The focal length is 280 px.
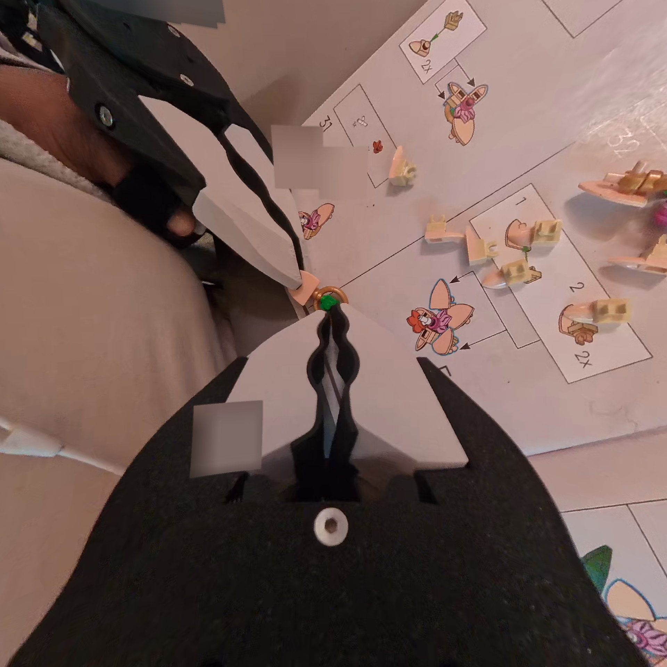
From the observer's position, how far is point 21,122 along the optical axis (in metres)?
0.124

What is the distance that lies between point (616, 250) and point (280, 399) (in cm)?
12.5

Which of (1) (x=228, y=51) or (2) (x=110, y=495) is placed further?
(1) (x=228, y=51)

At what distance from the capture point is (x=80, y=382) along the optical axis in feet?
0.363

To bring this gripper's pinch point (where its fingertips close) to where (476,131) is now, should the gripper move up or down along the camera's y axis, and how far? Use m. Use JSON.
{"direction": "up", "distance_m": 0.076}

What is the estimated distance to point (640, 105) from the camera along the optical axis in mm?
96

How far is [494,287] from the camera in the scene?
0.377ft

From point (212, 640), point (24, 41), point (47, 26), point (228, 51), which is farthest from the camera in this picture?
point (24, 41)

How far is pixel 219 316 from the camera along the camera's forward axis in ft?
0.619

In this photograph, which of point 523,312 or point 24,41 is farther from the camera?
point 24,41

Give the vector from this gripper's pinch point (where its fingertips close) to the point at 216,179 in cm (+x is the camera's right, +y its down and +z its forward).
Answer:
(-4.6, -5.3, -2.9)

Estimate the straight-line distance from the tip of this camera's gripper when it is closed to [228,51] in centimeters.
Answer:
20.1

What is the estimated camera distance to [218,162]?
12.0 cm

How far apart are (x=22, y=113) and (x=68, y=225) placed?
0.051m

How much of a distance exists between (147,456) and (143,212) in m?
0.112

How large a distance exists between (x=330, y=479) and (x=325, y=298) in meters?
0.094

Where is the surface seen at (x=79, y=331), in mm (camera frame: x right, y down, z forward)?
(-104, -1, 115)

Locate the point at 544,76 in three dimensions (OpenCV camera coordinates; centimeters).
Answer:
(8.2, -10.0, 10.9)

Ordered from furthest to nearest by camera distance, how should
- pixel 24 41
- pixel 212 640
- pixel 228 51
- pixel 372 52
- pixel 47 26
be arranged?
pixel 24 41
pixel 228 51
pixel 372 52
pixel 47 26
pixel 212 640

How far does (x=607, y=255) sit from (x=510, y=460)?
87mm

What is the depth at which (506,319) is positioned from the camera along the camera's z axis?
113 millimetres

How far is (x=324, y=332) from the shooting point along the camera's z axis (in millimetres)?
117

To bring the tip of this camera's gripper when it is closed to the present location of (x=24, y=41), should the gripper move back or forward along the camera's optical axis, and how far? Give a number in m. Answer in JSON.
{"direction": "forward", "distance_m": 0.919}

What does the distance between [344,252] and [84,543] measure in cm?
16.6

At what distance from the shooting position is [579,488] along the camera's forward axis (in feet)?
0.329

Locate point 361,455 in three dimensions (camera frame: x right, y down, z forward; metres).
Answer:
(0.007, 0.030, 0.069)

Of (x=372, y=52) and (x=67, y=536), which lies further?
(x=372, y=52)
